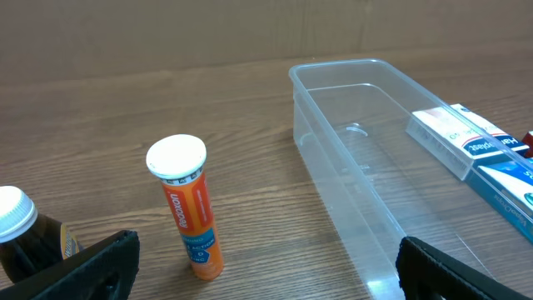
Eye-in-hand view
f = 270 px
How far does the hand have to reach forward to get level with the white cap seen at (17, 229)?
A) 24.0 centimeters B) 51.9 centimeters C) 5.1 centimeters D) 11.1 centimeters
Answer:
C
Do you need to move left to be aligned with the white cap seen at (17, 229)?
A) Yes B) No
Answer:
A
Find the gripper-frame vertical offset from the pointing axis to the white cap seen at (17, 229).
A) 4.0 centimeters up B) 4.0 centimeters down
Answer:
B
